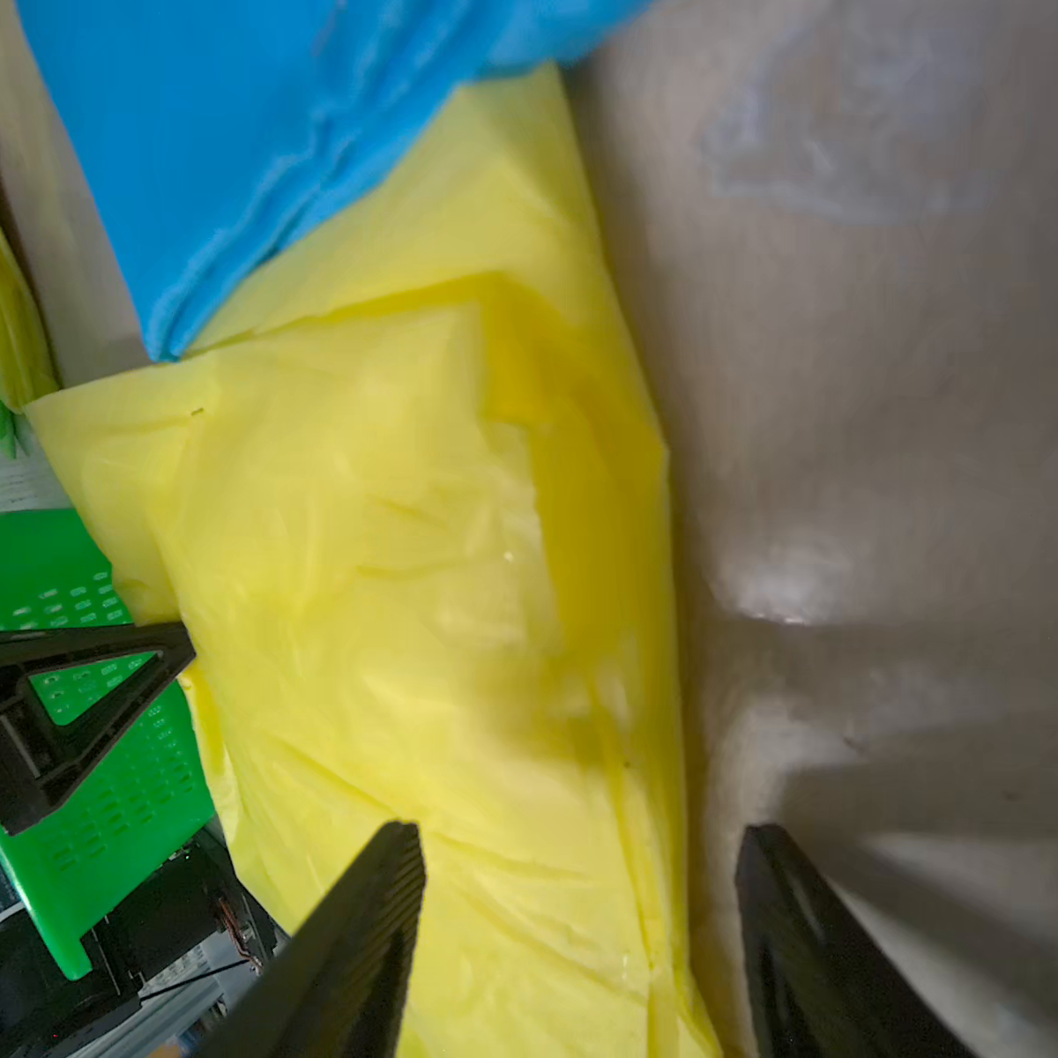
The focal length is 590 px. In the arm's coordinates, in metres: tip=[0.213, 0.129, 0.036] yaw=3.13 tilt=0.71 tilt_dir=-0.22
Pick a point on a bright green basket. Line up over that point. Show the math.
Bright green basket: pixel (9, 570)
Where the gripper would land: (622, 822)
Offset right in the image: about -0.359 m
Offset up in the image: about -0.041 m (measured parallel to the ground, though from here the point appears above the landing spot)
Image right, in the arm's axes = (cos(yaw), sin(yaw)) = (cos(3.13), sin(3.13)) = (-1.000, 0.012)
Image up, in the arm's axes = (-sin(yaw), cos(yaw)) = (-0.012, -1.000)
Move = offset right * image right + offset up * image up = -0.359 * (-1.000, 0.012) + (-0.041) * (-0.012, -1.000) = (0.359, 0.037) m
Goal = tip + move = (0.213, 0.129) + (0.359, 0.037) = (0.572, 0.166) m
Length of the move = sqrt(0.359^2 + 0.037^2) = 0.361 m
Lined up before the move (within 0.02 m)? 0.361 >= 0.02, so no
